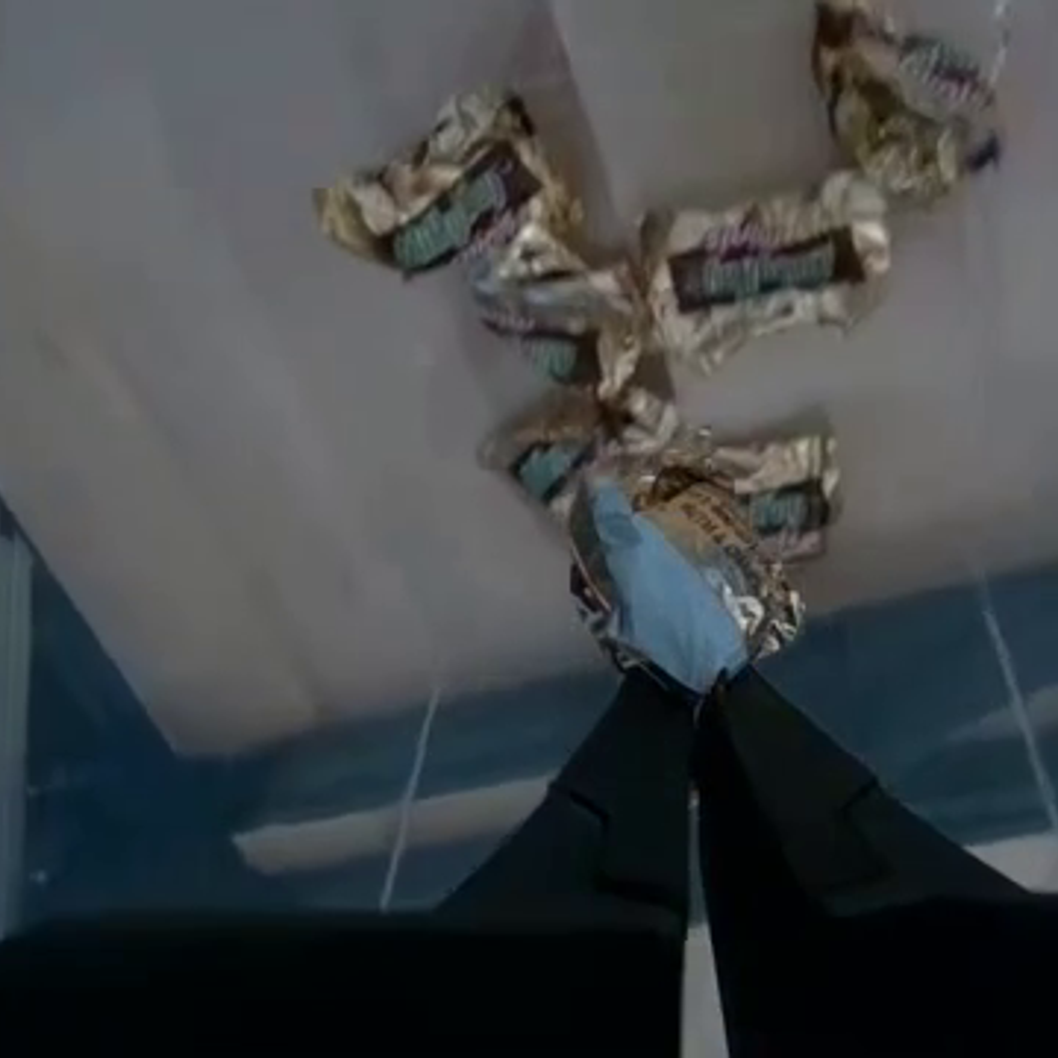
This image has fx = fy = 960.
If the camera were pointing due north, would the small gold foil-wrapped candy at (553, 304) be west or east of the foil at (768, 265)?
(1) east
(2) west
(2) west
Which direction, left or right, would the small gold foil-wrapped candy at (553, 304) need to go to end up on the other side of the foil as seen by the camera?
(1) left
(2) right
(2) right
